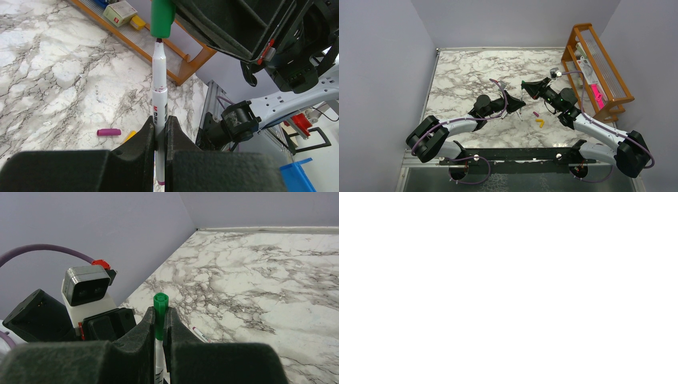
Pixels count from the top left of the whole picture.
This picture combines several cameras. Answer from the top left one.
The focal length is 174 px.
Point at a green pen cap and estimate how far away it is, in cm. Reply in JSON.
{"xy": [162, 18], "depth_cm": 8.6}
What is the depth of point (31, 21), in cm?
34.9
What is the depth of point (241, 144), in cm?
60.7
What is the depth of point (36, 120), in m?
0.258
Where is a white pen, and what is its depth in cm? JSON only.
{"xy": [160, 100], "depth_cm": 11.0}
